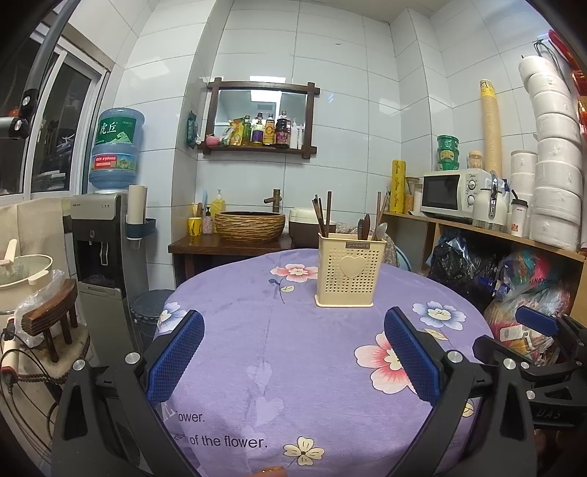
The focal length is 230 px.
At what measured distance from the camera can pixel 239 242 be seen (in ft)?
3.543

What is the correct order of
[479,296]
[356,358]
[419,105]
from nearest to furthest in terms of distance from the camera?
[356,358] → [479,296] → [419,105]

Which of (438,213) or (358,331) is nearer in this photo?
(358,331)

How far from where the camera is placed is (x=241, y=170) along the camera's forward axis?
4.560ft

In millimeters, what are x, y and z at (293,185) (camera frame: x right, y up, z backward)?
(-8, 402, -1459)

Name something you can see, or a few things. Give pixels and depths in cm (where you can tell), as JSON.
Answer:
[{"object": "round table", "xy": [257, 330], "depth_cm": 37.2}, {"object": "water dispenser", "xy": [106, 235]}, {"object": "woven basin", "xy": [250, 226], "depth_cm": 104.2}, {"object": "microwave", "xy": [453, 195], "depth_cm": 91.7}, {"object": "cream perforated utensil holder", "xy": [347, 271], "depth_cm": 46.3}]

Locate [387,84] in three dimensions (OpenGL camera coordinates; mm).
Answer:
(766, 1330, -1375)

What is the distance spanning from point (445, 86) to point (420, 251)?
130.0cm

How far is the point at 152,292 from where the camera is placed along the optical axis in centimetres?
98.1

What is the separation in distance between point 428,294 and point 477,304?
425 mm

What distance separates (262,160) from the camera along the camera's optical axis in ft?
4.581

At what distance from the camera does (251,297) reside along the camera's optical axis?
50.1cm

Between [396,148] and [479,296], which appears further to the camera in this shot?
[396,148]

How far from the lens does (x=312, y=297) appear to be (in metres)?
0.528

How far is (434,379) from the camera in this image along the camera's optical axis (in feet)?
0.191

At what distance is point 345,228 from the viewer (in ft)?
4.012

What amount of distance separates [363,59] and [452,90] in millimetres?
757

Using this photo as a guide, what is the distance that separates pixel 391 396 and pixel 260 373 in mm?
179
